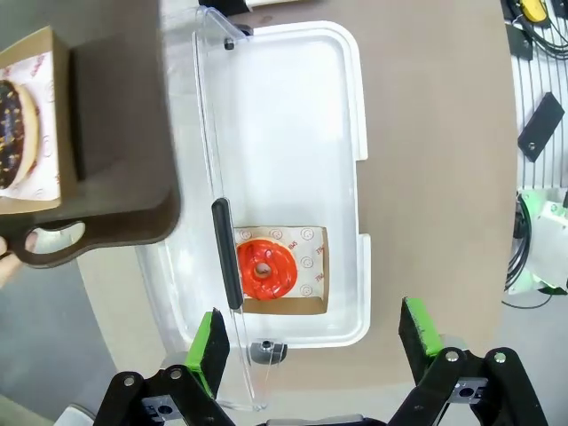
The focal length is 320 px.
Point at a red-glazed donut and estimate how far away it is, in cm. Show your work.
Location: (267, 286)
Edges: (263, 239), (273, 299)
Span in pixels = √((273 - 263)² + (299 - 239)²) = 61 px
Actual span ≈ 8.6 cm
Distance from the camera = focal length × actual span / span in pixels = 320 × 8.6 / 61 = 45.1 cm
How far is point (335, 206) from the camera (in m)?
0.427
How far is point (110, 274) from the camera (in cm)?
155.8
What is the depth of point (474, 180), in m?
0.404
